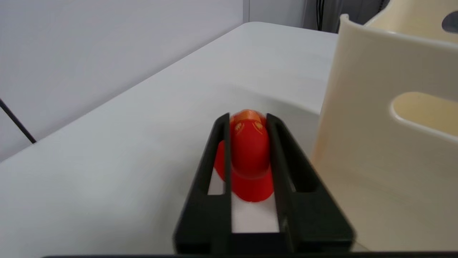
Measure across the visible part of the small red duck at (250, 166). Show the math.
Physical size ≈ 5.4 cm
Edges: (246, 109), (253, 201)
Apparent size = √((253 − 246)² + (201 − 109)²) = 92 px
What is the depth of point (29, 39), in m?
0.205
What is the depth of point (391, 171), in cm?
10.2
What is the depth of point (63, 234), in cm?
16.0
